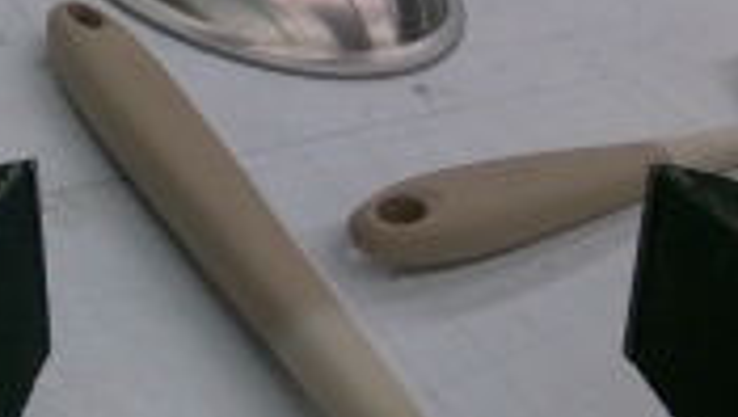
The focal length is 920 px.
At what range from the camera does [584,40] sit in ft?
1.17

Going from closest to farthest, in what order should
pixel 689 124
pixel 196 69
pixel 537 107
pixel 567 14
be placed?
pixel 196 69, pixel 537 107, pixel 689 124, pixel 567 14

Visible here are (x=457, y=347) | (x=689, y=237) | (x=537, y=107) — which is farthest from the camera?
(x=537, y=107)

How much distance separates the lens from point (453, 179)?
225 millimetres

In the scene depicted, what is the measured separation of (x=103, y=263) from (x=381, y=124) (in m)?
0.10

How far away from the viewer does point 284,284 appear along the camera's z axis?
0.18 metres

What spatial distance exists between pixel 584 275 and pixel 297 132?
83 millimetres

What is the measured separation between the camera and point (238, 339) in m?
0.19

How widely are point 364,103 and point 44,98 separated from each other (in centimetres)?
9.3

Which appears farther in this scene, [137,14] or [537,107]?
[537,107]

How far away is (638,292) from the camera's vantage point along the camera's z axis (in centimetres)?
11.8

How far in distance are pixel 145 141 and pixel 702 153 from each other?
181mm

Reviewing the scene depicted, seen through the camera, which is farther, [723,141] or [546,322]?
[723,141]

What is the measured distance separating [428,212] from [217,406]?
2.71 inches

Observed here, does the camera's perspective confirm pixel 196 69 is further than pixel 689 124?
No

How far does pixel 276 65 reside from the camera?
0.883 ft

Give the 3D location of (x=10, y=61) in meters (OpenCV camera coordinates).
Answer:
(-0.093, -0.039, 0.228)

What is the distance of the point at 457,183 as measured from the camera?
22.4cm

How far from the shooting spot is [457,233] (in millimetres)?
216

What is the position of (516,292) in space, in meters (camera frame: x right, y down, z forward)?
(0.035, 0.020, 0.228)

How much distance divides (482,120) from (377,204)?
8.6 cm

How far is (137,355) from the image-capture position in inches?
6.83

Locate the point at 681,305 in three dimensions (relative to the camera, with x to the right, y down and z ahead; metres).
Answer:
(0.032, 0.010, 0.102)
